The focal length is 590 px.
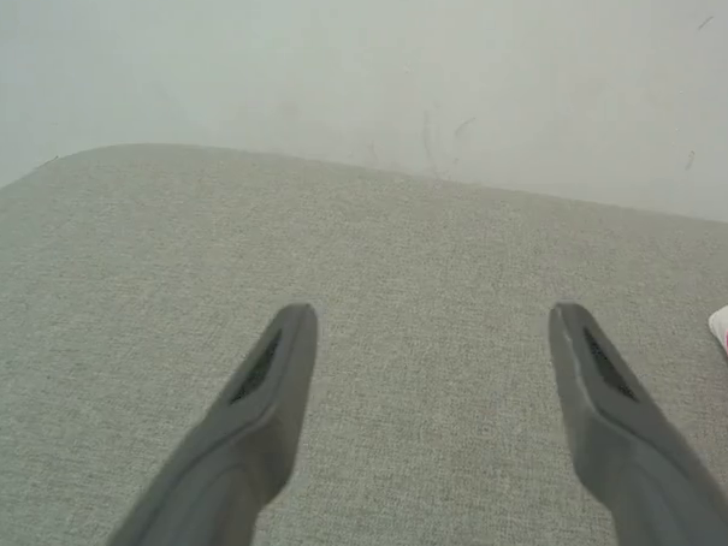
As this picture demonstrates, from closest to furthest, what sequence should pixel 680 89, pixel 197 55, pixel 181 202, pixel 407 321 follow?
pixel 407 321
pixel 181 202
pixel 680 89
pixel 197 55

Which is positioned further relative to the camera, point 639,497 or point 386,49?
point 386,49

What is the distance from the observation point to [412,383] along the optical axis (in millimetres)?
259

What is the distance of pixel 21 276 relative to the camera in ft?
1.13

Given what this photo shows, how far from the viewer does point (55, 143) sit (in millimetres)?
749

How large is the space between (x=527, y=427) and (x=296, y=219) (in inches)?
8.44

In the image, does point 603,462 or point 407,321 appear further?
point 407,321

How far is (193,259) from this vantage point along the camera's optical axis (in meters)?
0.35

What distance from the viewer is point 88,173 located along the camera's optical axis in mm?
472

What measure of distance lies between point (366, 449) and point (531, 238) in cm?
20.1

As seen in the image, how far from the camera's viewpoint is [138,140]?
715 millimetres

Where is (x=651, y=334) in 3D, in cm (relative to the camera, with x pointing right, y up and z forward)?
(14.7, -3.2, 28.4)

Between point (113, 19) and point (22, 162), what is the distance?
246mm

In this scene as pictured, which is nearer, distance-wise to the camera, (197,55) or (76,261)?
(76,261)

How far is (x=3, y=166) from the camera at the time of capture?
791 mm

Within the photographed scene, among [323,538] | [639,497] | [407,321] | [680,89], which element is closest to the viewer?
[639,497]

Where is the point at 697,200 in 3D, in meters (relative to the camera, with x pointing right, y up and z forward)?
(0.348, 0.077, 0.572)

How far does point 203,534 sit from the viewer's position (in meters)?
0.07

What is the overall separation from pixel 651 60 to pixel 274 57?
371mm

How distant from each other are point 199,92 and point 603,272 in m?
0.49

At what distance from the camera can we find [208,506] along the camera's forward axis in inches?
2.77

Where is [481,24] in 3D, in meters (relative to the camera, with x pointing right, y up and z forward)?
(0.110, 0.234, 0.543)

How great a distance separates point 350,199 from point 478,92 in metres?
0.23
